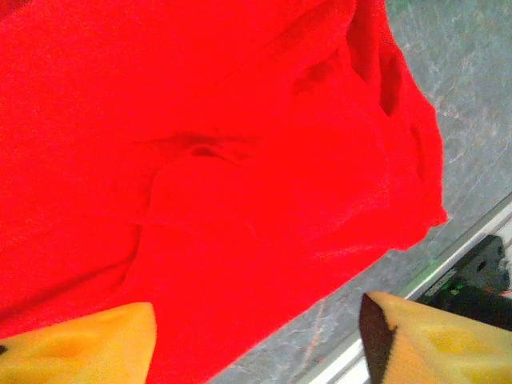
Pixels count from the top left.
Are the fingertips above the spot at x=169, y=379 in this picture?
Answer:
Yes.
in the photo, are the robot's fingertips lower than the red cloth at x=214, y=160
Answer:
Yes.
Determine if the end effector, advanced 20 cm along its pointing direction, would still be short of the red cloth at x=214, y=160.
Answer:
no
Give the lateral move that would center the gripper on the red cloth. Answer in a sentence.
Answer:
Taken left-right from the claw, the red cloth is located 2.4 cm left.
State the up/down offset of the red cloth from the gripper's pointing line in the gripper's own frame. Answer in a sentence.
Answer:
Measured in the wrist cam image, the red cloth's vertical distance from the end effector's aim line is 1.1 cm up.
